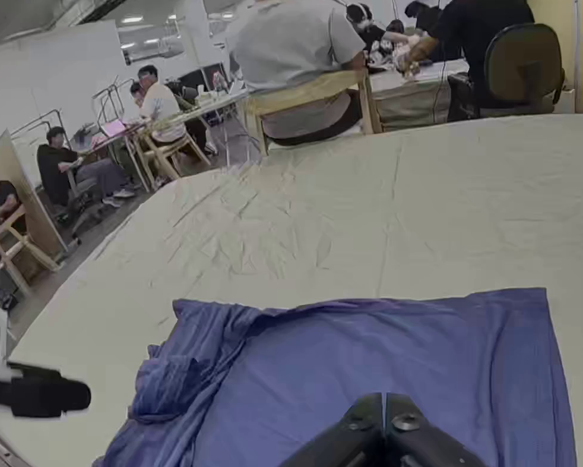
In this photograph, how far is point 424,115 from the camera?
191.2 centimetres

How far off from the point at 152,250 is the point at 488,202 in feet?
2.684

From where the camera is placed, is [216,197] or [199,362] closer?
[199,362]

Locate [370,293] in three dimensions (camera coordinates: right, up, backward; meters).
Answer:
(0.107, -0.083, -0.453)

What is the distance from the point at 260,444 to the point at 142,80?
376.5 centimetres

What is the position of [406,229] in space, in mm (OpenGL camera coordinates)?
(196, 9, -551)

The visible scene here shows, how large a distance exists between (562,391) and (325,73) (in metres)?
1.269

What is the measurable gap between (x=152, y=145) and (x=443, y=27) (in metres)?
2.926

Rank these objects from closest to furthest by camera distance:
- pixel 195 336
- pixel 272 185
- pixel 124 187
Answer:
pixel 195 336
pixel 272 185
pixel 124 187

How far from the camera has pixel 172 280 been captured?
69.6cm

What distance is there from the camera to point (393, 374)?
329 mm

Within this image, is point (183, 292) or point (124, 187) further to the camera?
point (124, 187)

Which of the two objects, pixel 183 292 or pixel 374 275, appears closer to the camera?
pixel 374 275

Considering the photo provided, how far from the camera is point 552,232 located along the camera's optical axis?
1.336ft

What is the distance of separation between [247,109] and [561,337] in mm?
1395

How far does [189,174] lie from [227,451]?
3.592m

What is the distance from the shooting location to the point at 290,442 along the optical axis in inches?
12.07

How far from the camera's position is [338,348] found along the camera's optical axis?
39.1 cm

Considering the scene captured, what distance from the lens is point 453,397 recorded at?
0.904 ft

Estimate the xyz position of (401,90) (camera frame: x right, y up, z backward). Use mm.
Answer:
(627, 891, -1869)

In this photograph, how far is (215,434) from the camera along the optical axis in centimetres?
34.6

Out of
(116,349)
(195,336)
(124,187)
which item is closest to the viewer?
(195,336)

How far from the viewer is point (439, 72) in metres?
1.966
